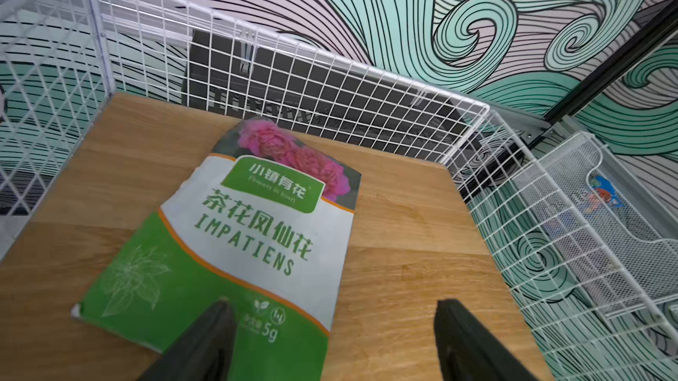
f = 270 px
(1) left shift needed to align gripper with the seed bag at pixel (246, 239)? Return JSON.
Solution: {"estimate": true}
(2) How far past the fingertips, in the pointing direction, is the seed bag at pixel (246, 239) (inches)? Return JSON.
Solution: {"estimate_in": 1.9}
